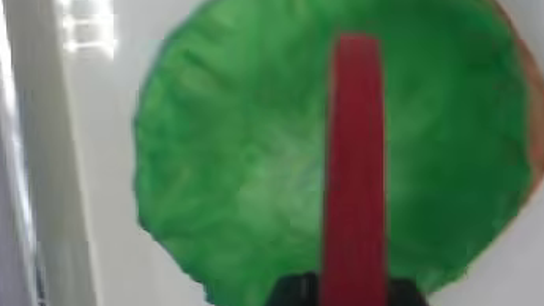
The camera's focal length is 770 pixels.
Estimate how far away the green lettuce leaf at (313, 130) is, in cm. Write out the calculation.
Real size ≈ 11.9 cm
Edges: (135, 161), (535, 93)
Apparent size = √((535 − 135)² + (161 − 93)²) = 406 px
Depth = focal length × real size ÷ apparent size = 770 × 11.9 ÷ 406 = 22.6 cm
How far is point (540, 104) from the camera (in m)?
0.231
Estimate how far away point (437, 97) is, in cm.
22.5
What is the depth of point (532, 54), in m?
0.245
